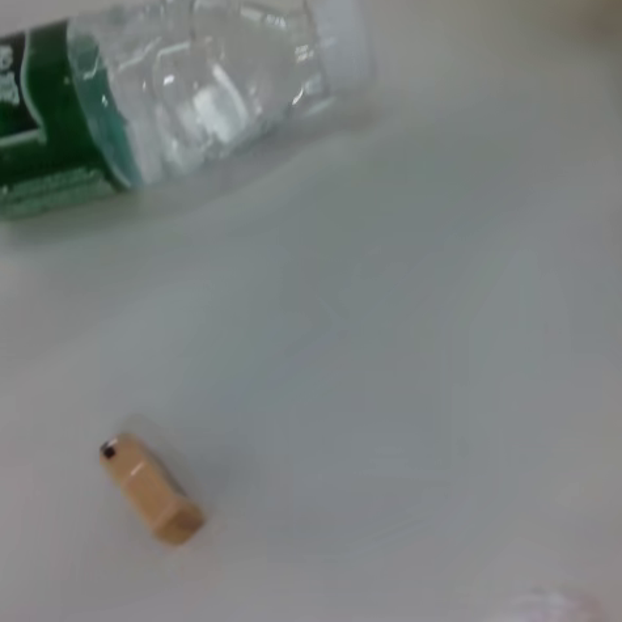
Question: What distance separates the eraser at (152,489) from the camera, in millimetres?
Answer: Around 230 millimetres

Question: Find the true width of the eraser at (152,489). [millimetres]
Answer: Around 14 millimetres

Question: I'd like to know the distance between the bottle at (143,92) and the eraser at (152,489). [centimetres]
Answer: Around 13 centimetres

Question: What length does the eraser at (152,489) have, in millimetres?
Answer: Around 38 millimetres

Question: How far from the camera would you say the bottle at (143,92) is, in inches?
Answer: Around 10 inches

